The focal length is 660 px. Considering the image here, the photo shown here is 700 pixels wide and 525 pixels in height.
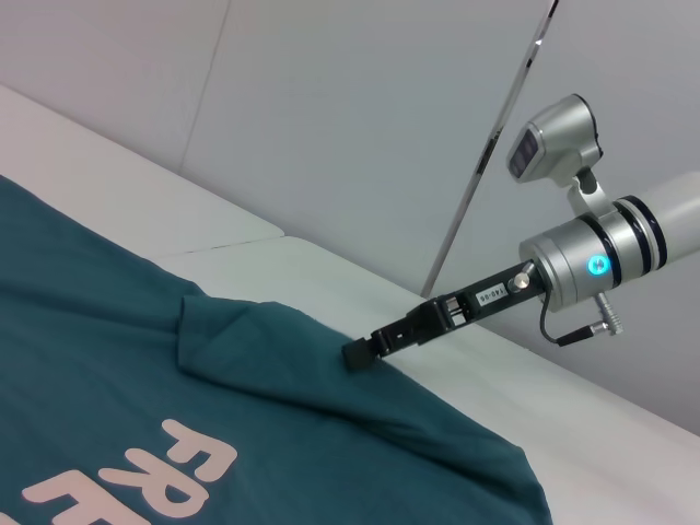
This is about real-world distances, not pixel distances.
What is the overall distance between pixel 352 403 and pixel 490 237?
0.386 metres

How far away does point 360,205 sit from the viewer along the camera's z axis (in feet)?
2.716

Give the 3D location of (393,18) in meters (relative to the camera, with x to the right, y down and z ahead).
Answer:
(0.058, -0.287, 0.772)

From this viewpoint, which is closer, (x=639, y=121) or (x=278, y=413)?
(x=278, y=413)

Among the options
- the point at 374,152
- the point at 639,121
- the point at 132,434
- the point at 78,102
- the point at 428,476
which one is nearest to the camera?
the point at 132,434

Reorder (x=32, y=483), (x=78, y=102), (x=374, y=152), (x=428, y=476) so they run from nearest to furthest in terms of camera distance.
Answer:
(x=32, y=483), (x=428, y=476), (x=374, y=152), (x=78, y=102)

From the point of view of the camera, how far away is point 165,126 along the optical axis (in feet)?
3.043

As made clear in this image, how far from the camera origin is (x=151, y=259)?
0.601 metres

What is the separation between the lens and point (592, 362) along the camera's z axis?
75.0cm

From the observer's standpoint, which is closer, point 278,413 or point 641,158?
point 278,413

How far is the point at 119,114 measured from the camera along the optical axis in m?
0.954

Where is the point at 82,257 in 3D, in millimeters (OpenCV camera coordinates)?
(-211, -8, 543)

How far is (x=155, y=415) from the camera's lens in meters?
0.382

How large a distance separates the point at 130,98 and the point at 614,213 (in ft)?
2.357

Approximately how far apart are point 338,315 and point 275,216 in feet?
0.908

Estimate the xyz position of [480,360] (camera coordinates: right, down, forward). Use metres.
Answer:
(0.139, 0.094, 0.673)

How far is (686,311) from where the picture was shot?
0.702 meters

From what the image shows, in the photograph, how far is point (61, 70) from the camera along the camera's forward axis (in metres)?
0.976

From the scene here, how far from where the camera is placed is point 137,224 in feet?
2.204

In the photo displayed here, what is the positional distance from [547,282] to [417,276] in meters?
0.375

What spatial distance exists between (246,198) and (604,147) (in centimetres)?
44.6

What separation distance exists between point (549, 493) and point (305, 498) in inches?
7.81

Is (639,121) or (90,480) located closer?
(90,480)
